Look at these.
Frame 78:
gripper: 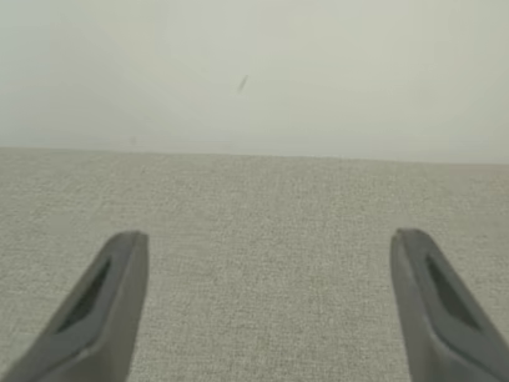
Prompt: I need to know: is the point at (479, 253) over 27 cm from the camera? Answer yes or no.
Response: yes

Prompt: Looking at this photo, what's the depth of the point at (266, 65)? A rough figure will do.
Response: 57 cm

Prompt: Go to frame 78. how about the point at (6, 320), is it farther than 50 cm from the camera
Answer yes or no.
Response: no

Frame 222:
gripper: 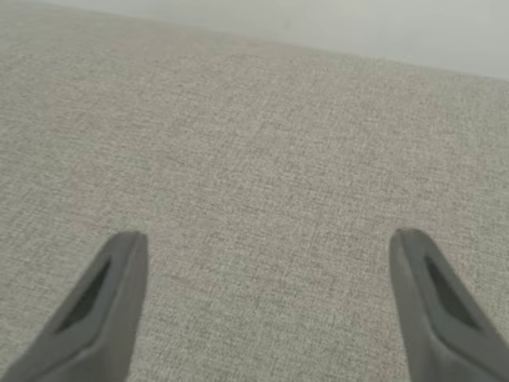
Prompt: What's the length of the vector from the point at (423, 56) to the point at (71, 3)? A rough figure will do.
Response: 31 cm

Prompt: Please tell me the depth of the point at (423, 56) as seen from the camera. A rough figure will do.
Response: 47 cm

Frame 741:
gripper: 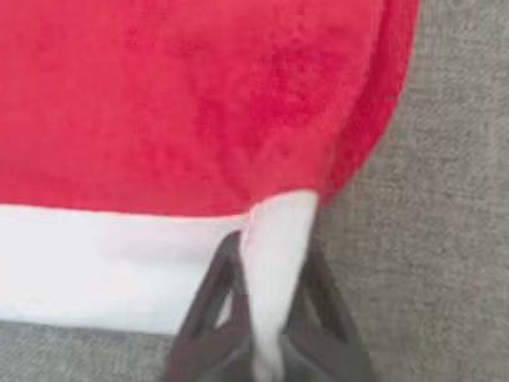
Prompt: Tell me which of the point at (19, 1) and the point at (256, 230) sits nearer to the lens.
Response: the point at (256, 230)

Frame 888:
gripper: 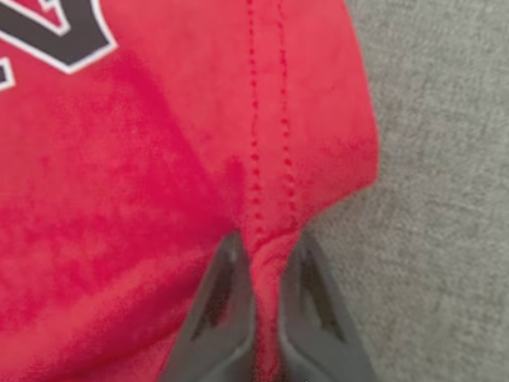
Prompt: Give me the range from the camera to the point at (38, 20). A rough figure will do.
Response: 11 cm

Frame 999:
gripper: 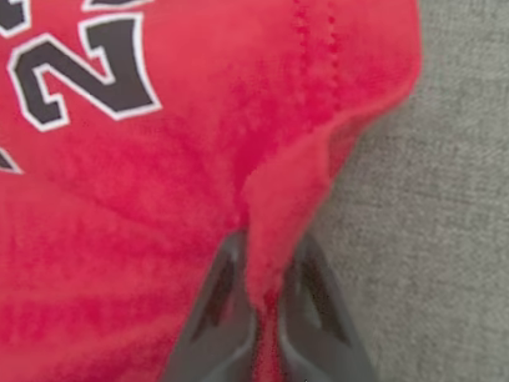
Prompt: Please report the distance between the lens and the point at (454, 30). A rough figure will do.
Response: 11 cm

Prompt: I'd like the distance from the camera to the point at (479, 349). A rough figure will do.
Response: 9 cm

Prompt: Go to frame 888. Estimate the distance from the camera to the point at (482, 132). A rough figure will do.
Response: 10 cm

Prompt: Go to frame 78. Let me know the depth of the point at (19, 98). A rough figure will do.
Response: 62 cm

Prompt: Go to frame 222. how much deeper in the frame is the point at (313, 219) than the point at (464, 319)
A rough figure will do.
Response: 14 cm

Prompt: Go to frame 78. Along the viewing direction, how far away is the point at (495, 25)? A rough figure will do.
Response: 53 cm

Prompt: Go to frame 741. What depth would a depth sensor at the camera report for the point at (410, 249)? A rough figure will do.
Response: 9 cm

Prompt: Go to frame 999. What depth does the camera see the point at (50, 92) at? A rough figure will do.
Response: 11 cm

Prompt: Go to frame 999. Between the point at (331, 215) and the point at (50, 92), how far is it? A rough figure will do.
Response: 5 cm

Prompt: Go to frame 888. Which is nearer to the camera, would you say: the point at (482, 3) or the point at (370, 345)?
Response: the point at (370, 345)

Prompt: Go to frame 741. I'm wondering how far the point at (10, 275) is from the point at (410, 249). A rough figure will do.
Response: 7 cm

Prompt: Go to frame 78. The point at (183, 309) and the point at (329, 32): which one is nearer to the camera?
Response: the point at (183, 309)

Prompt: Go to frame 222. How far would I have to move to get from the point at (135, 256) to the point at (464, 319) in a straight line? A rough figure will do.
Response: 5 cm

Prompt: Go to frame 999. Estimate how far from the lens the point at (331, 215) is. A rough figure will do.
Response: 10 cm

